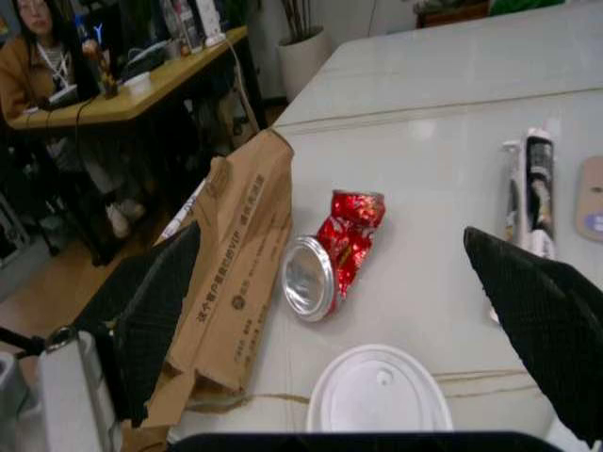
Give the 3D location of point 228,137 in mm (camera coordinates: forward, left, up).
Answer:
(2198, 508, 471)

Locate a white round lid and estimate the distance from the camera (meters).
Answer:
(377, 400), 0.192 meters

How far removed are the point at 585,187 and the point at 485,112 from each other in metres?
0.163

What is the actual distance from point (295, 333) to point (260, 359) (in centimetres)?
3.4

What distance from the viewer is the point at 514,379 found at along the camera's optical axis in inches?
7.86

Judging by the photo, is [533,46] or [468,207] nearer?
[468,207]

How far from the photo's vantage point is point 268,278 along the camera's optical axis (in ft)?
0.967

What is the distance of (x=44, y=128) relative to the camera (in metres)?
1.437

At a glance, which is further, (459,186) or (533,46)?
(533,46)

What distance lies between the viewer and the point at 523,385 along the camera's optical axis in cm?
19.6

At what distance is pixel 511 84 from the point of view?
45.4 cm

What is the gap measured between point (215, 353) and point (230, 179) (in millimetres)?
142

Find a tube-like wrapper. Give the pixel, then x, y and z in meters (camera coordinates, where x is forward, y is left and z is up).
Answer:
(532, 201), at (0.256, -0.198, 0.014)

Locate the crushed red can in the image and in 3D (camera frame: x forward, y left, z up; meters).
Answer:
[329, 259], at (0.246, -0.024, -0.021)

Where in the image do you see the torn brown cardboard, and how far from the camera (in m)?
[231, 273], 0.298 m

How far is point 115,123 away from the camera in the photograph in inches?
45.97

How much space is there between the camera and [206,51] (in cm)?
144.0

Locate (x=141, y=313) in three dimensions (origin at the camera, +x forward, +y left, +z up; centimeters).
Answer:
(7.9, 4.1, -1.7)

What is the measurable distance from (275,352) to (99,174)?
1.950 meters

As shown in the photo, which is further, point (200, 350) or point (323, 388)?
point (200, 350)

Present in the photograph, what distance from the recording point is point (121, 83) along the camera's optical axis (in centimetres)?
141.3
